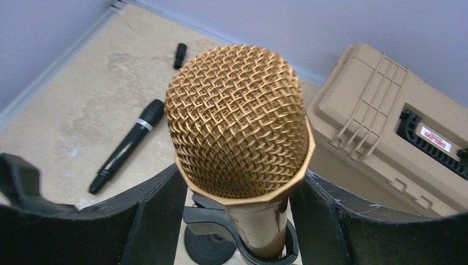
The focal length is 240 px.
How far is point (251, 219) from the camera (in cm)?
9.9
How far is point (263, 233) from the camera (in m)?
0.125
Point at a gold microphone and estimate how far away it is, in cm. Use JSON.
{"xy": [238, 121], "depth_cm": 6.2}
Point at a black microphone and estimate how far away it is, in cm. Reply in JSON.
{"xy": [152, 115], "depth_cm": 52.4}
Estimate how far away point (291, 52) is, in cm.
67.2
